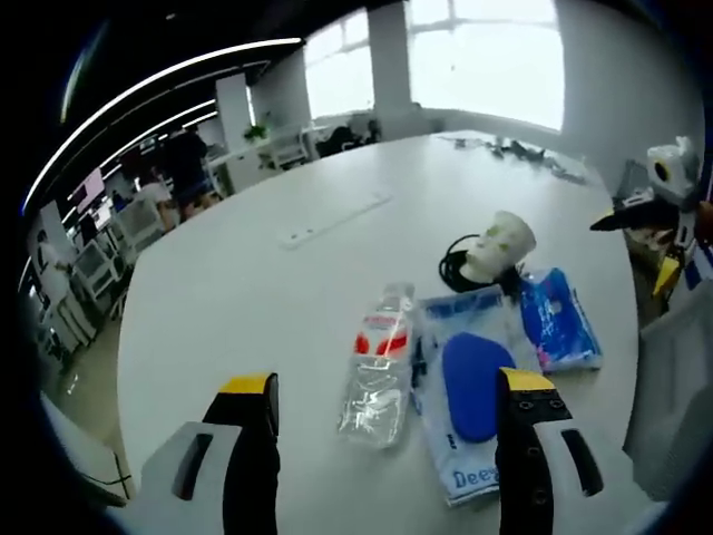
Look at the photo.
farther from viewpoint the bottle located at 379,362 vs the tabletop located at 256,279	tabletop
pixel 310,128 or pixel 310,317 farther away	pixel 310,128
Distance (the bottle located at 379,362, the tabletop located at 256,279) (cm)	27.7
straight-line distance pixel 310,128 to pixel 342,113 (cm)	72.1
